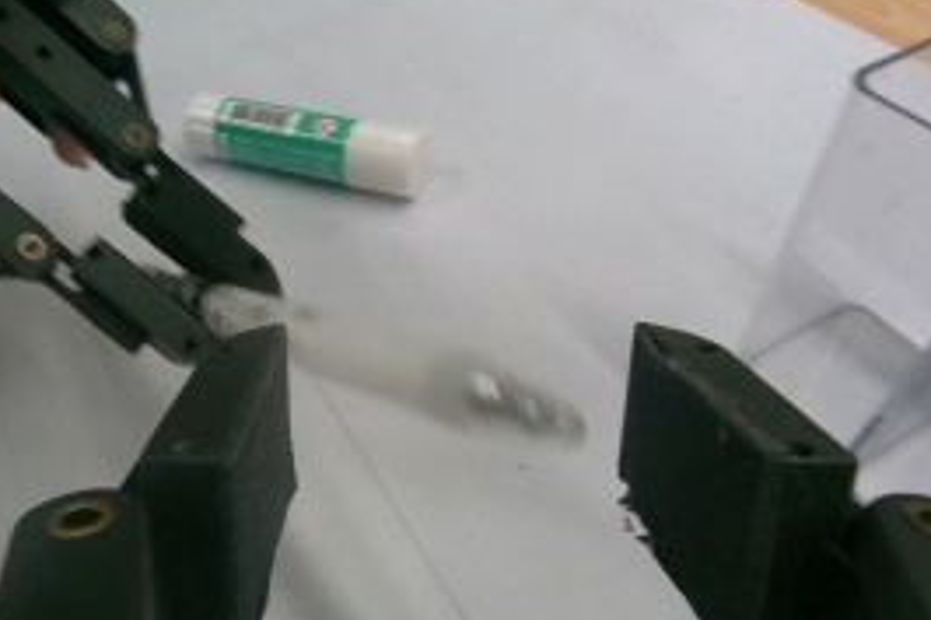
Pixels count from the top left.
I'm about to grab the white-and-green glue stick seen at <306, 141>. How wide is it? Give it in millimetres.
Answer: 25 millimetres
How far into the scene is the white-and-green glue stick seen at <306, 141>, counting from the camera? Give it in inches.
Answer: 11.1 inches
